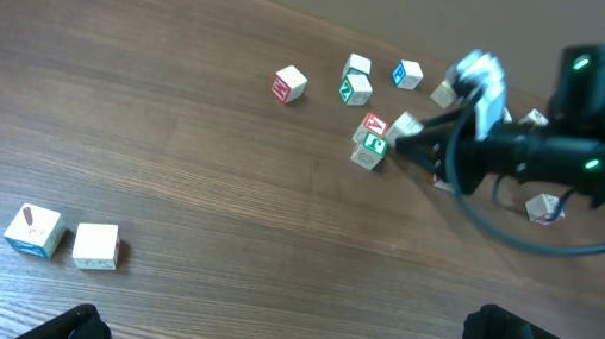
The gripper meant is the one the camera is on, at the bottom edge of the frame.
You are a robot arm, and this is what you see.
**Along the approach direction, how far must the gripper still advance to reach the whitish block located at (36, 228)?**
18.5 cm

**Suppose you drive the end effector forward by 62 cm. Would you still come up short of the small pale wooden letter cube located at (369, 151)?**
No

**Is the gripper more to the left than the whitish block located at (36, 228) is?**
No

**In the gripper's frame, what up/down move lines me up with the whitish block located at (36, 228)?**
9.0 cm down

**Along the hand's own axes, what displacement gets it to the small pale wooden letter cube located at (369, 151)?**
9.1 cm right / 9.1 cm down / 36.0 cm forward

